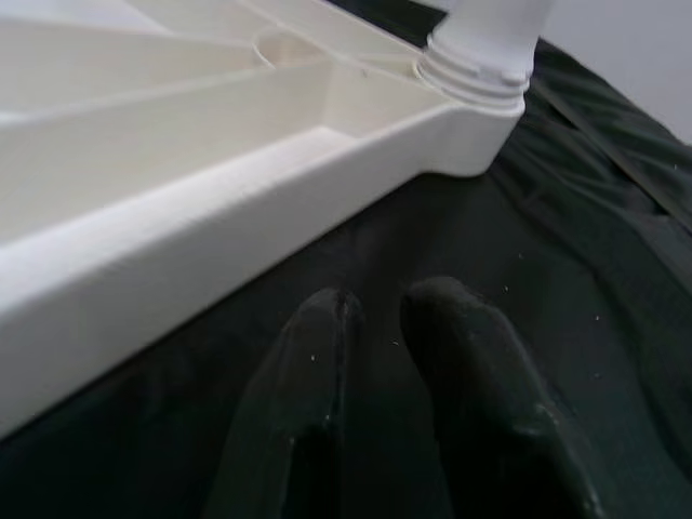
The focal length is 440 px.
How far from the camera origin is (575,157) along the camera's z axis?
0.302 metres

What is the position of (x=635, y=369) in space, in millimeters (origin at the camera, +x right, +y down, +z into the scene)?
(108, 43, 164)

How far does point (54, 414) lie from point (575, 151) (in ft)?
1.078

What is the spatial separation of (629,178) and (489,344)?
303 mm

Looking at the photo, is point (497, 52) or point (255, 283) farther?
point (497, 52)

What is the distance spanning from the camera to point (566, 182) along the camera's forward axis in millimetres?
268

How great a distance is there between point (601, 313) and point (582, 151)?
17.2 centimetres

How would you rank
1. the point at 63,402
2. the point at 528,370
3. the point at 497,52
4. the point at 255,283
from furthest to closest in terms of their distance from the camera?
the point at 497,52
the point at 255,283
the point at 63,402
the point at 528,370

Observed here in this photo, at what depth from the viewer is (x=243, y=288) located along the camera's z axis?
0.143 m

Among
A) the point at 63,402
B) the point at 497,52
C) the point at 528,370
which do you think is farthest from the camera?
the point at 497,52

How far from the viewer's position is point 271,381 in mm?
65

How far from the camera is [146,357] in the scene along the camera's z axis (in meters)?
0.119

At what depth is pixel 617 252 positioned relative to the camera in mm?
220

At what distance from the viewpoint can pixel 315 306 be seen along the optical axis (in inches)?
3.12

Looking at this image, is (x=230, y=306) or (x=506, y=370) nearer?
(x=506, y=370)

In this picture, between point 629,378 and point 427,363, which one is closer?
point 427,363

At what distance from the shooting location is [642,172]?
1.041ft

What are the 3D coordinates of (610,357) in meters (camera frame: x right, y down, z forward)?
(0.101, 0.039, 0.167)

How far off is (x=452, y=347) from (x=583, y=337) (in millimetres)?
125

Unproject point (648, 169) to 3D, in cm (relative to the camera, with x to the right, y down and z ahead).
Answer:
(22.5, -6.4, 32.6)

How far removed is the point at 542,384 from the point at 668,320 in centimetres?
17.1

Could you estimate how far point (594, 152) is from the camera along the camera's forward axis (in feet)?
1.038
